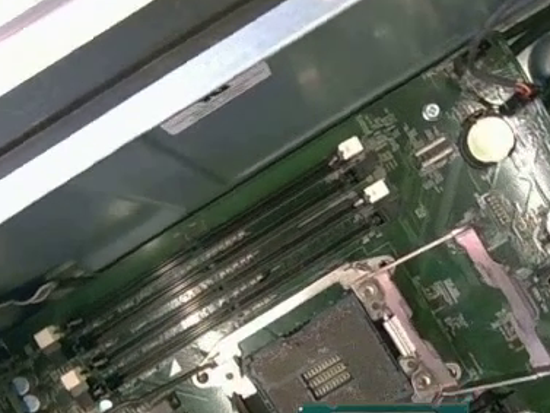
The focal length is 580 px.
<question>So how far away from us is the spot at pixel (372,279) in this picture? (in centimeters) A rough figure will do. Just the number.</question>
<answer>24</answer>
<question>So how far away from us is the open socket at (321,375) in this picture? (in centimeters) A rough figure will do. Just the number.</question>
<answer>25</answer>
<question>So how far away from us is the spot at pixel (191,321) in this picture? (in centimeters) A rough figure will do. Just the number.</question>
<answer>26</answer>
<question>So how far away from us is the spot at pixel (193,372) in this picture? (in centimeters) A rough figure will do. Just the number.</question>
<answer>25</answer>
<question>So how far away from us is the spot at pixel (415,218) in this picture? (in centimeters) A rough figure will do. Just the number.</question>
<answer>25</answer>
